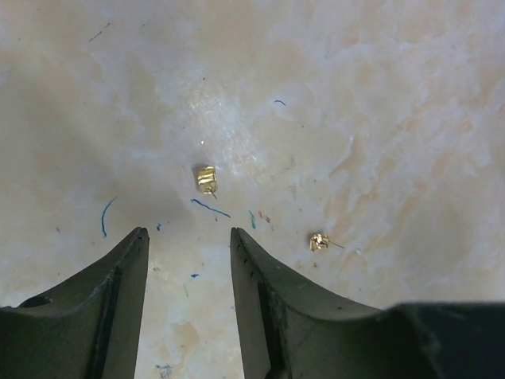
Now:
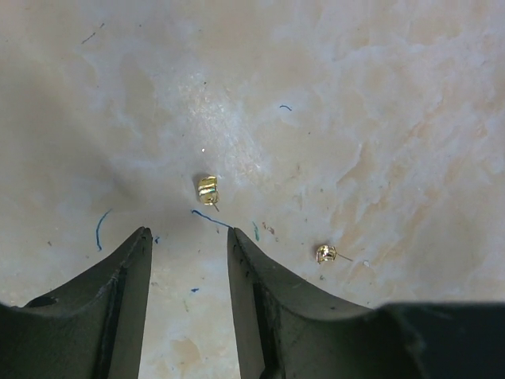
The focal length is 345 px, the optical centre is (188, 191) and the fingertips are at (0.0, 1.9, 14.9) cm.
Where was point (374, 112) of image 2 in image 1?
[365, 107]
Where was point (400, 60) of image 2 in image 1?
[388, 58]
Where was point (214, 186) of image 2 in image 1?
[212, 176]
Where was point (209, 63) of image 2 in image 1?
[208, 60]
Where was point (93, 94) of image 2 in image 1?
[99, 89]
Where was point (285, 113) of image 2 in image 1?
[280, 107]
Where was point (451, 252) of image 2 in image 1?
[440, 242]
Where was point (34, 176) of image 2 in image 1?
[44, 165]
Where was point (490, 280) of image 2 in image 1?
[477, 269]
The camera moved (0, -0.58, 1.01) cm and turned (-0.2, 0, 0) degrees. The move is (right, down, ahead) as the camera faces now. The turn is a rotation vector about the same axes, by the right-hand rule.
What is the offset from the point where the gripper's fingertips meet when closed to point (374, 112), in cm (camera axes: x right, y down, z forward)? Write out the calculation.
Match in image 1: (365, 107)
Lens distortion: small
With the camera's turn undone = (365, 107) rotated by (0.2, 0, 0) degrees = (365, 106)
Parallax in x = 365 - 374 = -9 px, too small to triangulate
Depth ≈ 18.2 cm
Right of the camera = (x - centre x) × depth / focal length = (374 - 188) × 18.2 / 345 = 9.8 cm
Down from the camera = (y - centre y) × depth / focal length = (112 - 191) × 18.2 / 345 = -4.2 cm
From the fingertips = (right, down, depth) - fingertips = (9.8, -4.2, 18.2) - (0.0, 1.9, 14.9) = (9.8, -6.1, 3.3) cm
Between the fingers? no
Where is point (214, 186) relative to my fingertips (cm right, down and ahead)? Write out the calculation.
Match in image 1: (212, 176)
Lens distortion: small
With the camera's turn undone = (212, 176) rotated by (0.2, 0, 0) degrees = (212, 175)
Parallax in y = 175 - 186 = -11 px
Pixels from centre = 175 - 191 = -16 px
Depth = (focal length × move down - pixels from centre × move ahead) / parallax = (345 × (-0.58) - (-16) × 1.01) / (-11) = (-200.1 - (-16.16)) / (-11) = -183.94 / (-11) = 16.7 cm
Right of the camera = (x - centre x) × depth / focal length = (214 - 188) × 16.7 / 345 = 1.3 cm
Down from the camera = (y - centre y) × depth / focal length = (186 - 191) × 16.7 / 345 = -0.2 cm
From the fingertips = (right, down, depth) - fingertips = (1.3, -0.2, 16.7) - (0.0, 1.9, 14.9) = (1.3, -2.1, 1.8) cm
Between the fingers? no
